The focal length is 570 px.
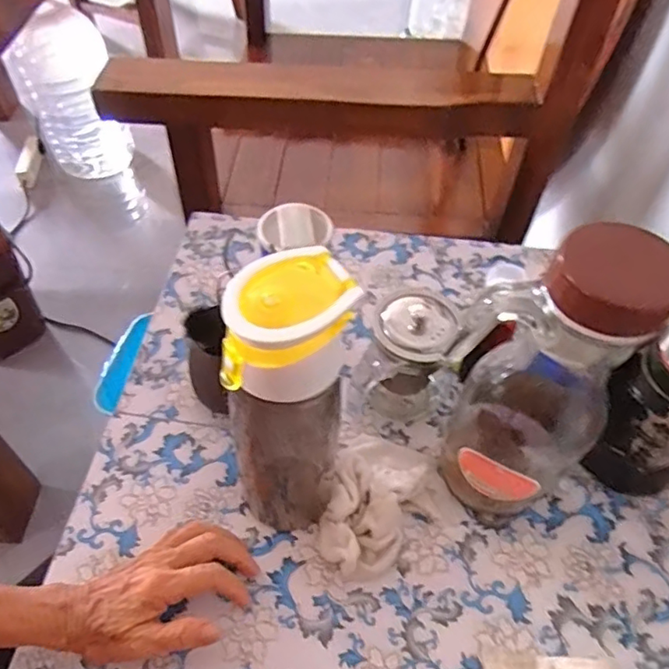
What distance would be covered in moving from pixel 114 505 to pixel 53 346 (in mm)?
991

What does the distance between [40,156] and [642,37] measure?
1.51 meters

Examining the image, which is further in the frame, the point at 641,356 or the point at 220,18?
the point at 220,18

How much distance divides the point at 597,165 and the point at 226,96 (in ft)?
2.32

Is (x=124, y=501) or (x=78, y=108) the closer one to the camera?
(x=124, y=501)

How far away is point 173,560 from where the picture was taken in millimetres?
397

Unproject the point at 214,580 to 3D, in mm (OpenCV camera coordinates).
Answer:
(-86, 175, 390)

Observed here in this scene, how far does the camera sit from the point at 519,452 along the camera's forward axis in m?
0.49

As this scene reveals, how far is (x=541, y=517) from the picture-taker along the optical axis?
0.49 meters

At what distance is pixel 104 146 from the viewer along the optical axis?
63.33 inches

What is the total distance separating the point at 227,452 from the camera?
0.51 m

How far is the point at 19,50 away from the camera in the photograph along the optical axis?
57.07 inches

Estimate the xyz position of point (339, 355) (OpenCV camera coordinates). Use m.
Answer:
(0.002, 0.012, 0.310)

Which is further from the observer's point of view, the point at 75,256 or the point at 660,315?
the point at 75,256

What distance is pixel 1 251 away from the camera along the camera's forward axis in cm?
107.5

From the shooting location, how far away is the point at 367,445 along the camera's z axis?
1.671ft

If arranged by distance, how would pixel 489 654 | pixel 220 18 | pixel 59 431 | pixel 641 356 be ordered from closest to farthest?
pixel 489 654 < pixel 641 356 < pixel 59 431 < pixel 220 18

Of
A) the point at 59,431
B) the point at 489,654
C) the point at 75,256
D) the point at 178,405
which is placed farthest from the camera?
the point at 75,256

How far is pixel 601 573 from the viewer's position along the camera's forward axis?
0.46m

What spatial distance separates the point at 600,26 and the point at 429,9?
135.4 centimetres

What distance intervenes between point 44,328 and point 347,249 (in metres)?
0.87

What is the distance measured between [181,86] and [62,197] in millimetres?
1131

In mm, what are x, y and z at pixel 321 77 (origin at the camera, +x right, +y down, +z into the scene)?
(-20, -323, 758)
